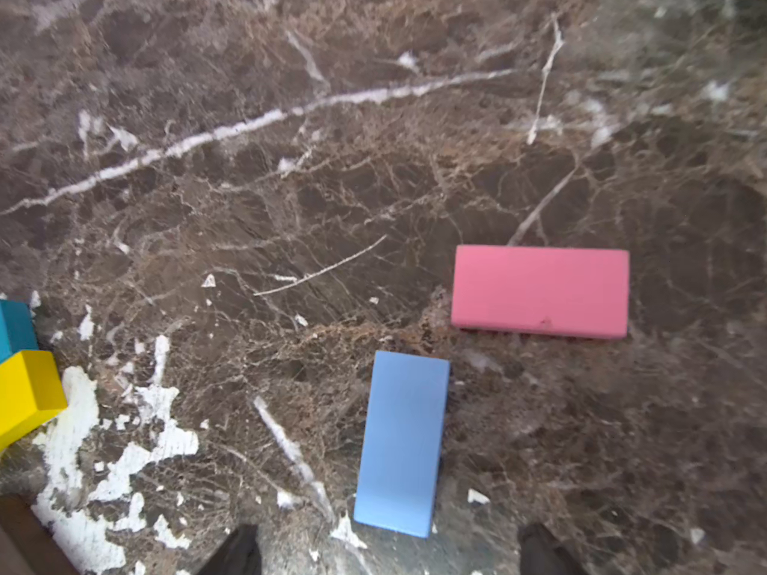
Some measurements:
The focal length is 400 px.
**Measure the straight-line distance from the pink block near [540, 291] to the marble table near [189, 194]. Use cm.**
Approximately 17.2 centimeters

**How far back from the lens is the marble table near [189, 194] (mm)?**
Approximately 202 millimeters

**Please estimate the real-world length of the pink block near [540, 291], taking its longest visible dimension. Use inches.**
Approximately 2.4 inches

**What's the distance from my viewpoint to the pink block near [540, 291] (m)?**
Approximately 0.147 meters

